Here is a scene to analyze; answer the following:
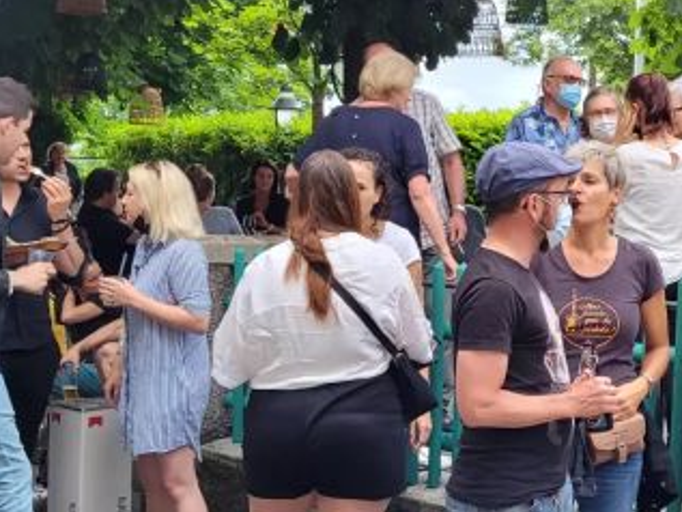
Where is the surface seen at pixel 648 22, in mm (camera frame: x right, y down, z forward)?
(3069, -2345, 14894)

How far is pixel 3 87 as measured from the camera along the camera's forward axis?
5.95 meters

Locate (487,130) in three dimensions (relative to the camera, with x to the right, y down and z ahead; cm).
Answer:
(248, -214, 2556)

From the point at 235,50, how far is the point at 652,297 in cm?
3396

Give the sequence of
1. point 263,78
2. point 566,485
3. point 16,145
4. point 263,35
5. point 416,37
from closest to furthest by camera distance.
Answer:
point 566,485 → point 16,145 → point 416,37 → point 263,35 → point 263,78

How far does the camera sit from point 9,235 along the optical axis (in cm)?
674

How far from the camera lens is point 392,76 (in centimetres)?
676

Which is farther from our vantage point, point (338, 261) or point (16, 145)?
point (16, 145)

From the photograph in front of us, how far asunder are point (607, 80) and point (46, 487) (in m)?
39.5

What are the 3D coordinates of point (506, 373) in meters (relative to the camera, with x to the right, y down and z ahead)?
(0.46, 0.33, 4.16)

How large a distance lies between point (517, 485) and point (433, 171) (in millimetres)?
3391

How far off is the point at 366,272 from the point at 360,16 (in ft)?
17.0

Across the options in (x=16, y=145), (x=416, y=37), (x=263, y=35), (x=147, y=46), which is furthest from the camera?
(x=263, y=35)

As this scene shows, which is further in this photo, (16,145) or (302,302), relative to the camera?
(16,145)

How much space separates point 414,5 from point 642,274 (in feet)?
17.3

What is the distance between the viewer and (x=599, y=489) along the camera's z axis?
4631 mm

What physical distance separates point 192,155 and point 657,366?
26.1m

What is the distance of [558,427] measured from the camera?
13.7 ft

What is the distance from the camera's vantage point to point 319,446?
4693 mm

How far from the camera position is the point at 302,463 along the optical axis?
15.5 feet

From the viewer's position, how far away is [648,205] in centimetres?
642

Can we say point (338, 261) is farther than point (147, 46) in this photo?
No

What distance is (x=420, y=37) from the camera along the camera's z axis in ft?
31.9
